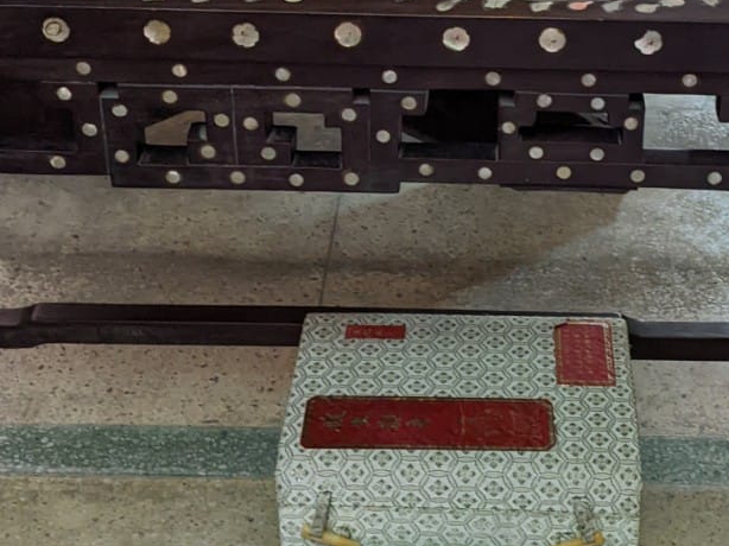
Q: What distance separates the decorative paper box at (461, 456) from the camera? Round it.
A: 1.7 m.
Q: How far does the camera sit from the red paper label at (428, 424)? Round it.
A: 1.7 m.
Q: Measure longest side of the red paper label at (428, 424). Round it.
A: 0.2 m.
